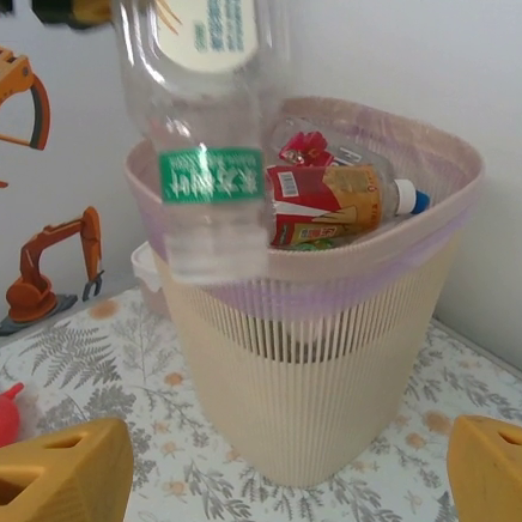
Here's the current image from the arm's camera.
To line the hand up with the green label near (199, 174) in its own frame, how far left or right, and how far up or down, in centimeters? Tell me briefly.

It's 3.2 cm to the left and 2.8 cm up.

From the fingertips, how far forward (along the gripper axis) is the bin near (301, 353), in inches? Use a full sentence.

The approach depth from the fingertips to the bin near (301, 353) is about 7.9 in.

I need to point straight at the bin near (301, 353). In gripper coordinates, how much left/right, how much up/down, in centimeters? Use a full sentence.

The gripper should go 0.9 cm to the right and 12.6 cm down.

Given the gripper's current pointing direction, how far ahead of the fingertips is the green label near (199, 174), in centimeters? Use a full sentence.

Along the gripper's pointing direction, the green label near (199, 174) lies ahead of the fingertips by 9.6 cm.

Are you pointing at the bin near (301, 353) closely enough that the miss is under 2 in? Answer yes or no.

No

